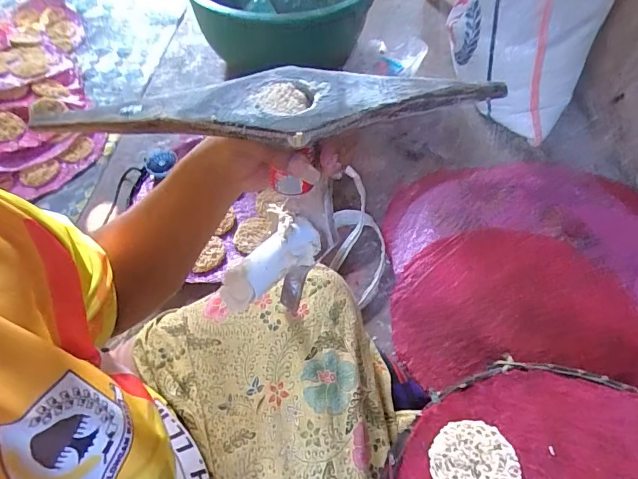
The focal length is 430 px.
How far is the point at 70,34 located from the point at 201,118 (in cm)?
115.7

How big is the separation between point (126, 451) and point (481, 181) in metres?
0.73

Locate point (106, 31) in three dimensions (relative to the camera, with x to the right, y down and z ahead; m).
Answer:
(-0.569, -0.557, 1.150)

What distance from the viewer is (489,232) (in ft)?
2.44

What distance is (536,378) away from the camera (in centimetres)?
41.1

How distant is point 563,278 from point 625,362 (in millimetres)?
143

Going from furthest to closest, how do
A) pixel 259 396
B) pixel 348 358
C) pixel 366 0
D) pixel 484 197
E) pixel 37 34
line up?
1. pixel 37 34
2. pixel 366 0
3. pixel 484 197
4. pixel 348 358
5. pixel 259 396

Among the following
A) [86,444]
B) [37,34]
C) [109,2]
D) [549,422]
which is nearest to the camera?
[86,444]

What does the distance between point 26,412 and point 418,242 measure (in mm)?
628

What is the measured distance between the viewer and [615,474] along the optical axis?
36.9 centimetres

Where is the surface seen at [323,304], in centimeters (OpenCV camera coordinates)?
(0.5, 8.0, 52.5)

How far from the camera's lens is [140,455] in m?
0.26

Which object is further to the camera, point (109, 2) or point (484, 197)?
point (109, 2)

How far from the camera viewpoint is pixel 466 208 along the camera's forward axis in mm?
767

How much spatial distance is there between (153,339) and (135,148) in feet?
1.80

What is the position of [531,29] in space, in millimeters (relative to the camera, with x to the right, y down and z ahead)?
(388, -386, 786)

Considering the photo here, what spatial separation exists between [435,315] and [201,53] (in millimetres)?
852

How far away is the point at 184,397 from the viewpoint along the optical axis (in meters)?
0.44

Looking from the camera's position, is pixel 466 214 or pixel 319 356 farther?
pixel 466 214

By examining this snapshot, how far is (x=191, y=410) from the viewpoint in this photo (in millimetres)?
435

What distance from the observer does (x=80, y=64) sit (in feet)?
3.50

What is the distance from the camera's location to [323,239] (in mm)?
390

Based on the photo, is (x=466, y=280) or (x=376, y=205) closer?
(x=466, y=280)
